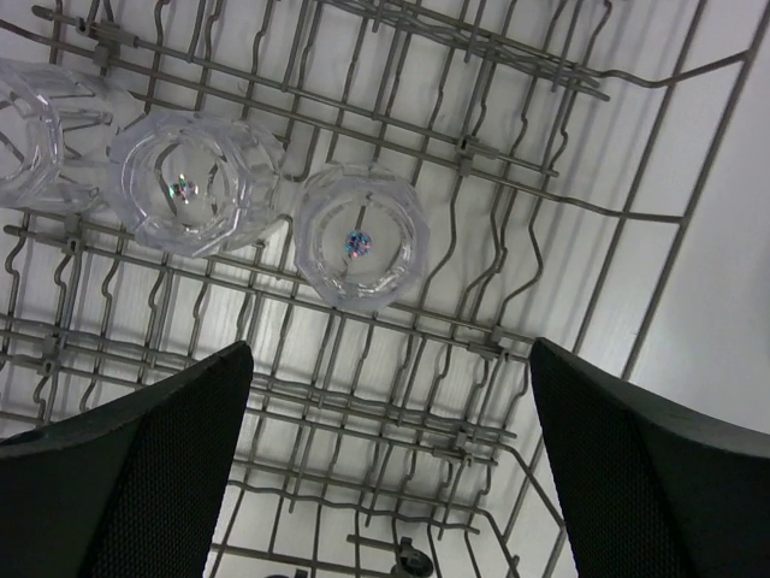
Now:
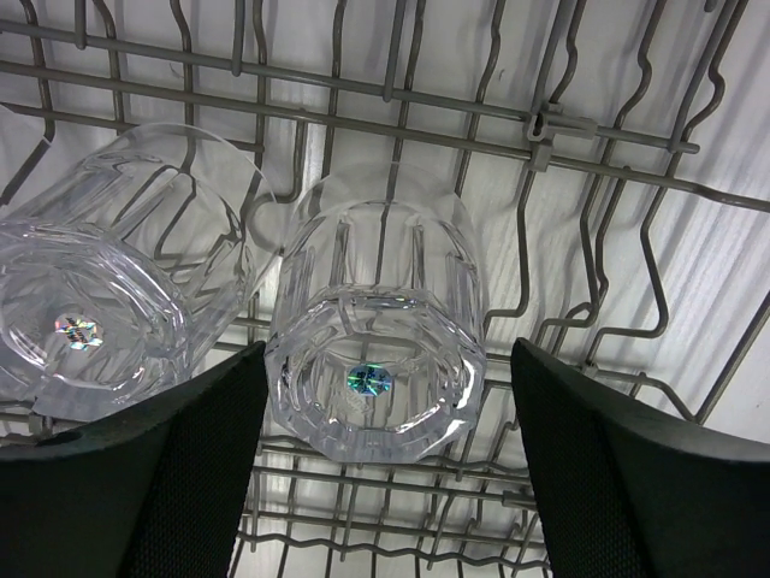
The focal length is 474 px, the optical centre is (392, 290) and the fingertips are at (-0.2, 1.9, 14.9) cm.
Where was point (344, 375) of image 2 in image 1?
[344, 235]
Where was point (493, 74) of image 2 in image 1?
[438, 114]
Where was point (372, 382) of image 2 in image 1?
[360, 246]
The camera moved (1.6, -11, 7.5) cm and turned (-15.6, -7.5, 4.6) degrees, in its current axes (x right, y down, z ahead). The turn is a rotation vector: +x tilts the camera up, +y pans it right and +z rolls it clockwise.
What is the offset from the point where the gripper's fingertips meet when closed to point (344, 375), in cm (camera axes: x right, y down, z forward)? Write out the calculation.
In image 1: (344, 235)
Lens distortion: small
Without the rotation = (344, 235) rotated by (15.6, 7.5, -4.6) degrees = (395, 99)
Parallax in y = 99 - 375 = -276 px
Pixels from centre = 99 - 290 = -191 px
Depth = (focal length * move down - pixels from centre * move ahead) / parallax = (474 * (-11) - (-191) * 7.5) / (-276) = (-5214 - (-1432.5)) / (-276) = -3781.5 / (-276) = 13.7 cm
Right of the camera = (x - centre x) * depth / focal length = (344 - 392) * 13.7 / 474 = -1.4 cm
Down from the camera = (y - centre y) * depth / focal length = (375 - 290) * 13.7 / 474 = 2.5 cm
Offset = (right, down, depth) - fingertips = (-1.4, 2.5, 13.7) - (-0.2, 1.9, 14.9) = (-1.2, 0.6, -1.2) cm
Would the fingertips close on that exact spot? yes
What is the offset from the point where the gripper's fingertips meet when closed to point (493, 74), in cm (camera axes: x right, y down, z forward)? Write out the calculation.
In image 1: (438, 114)
Lens distortion: small
Without the rotation = (438, 114) rotated by (15.6, 7.5, -4.6) degrees = (492, -67)
Parallax in y = -67 - 74 = -141 px
Pixels from centre = -67 - 290 = -357 px
Depth = (focal length * move down - pixels from centre * move ahead) / parallax = (474 * (-11) - (-357) * 7.5) / (-141) = (-5214 - (-2677.5)) / (-141) = -2536.5 / (-141) = 18.0 cm
Right of the camera ≈ 3.9 cm
Down from the camera ≈ -8.3 cm
Offset = (right, down, depth) - fingertips = (3.9, -8.3, 18.0) - (-0.2, 1.9, 14.9) = (4.1, -10.2, 3.1) cm
Would the fingertips close on that exact spot? no
